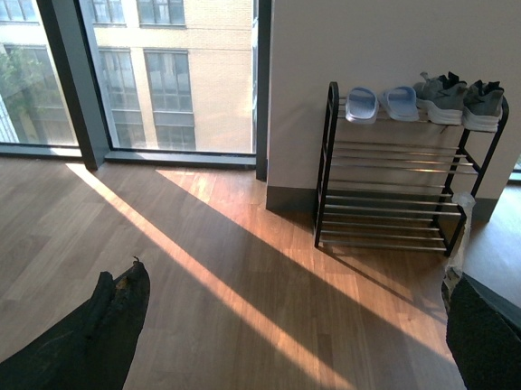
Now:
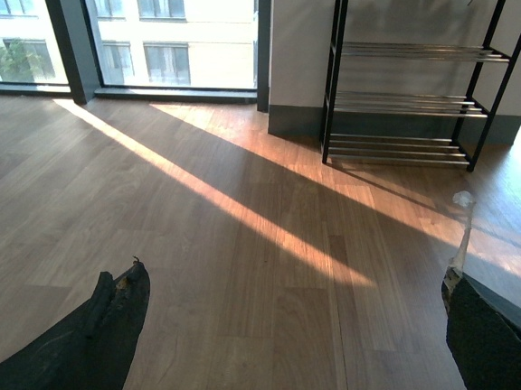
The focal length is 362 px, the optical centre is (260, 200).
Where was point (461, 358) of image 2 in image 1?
on the gripper
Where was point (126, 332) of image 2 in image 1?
on the gripper
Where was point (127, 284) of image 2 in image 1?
on the gripper
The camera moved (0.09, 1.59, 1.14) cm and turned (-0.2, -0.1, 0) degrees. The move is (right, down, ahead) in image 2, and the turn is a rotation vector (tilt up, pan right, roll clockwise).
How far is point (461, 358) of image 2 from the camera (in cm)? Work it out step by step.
In image 1: it moves with the camera, so can't triangulate
Depth by eye ~ 8.9 cm
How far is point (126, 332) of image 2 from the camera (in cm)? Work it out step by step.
In image 1: it moves with the camera, so can't triangulate
Depth by eye ~ 8.5 cm
